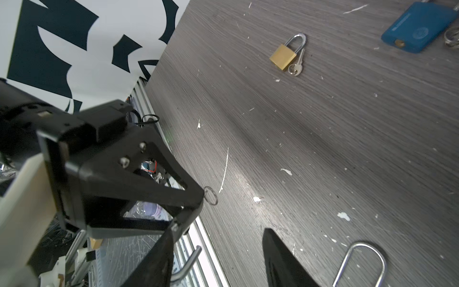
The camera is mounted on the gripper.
Q1. To nest the blue padlock at (410, 41) onto the small key at (295, 68), which horizontal direction must the blue padlock at (410, 41) move as the camera sees it: left or right?
A1. Left.

Q2. Which way would a fan aimed from the blue padlock at (410, 41) at the small brass padlock at (284, 55) push the air, left or right as seen by the camera?
A2. Left.

Q3. Would a depth camera at this viewpoint give the small key at (295, 68) a lesser depth reading than the blue padlock at (410, 41)?
A3. No.

Q4. If someone said the camera shows the small key at (295, 68) on the gripper's left, would you disagree or agree?
A4. Disagree.

Q5. Suppose a depth sensor read the small brass padlock at (284, 55) as exactly as far away as the blue padlock at (410, 41), and the reading for the blue padlock at (410, 41) was accurate. Was the reading for the small brass padlock at (284, 55) too high or too low?
A5. Too low.

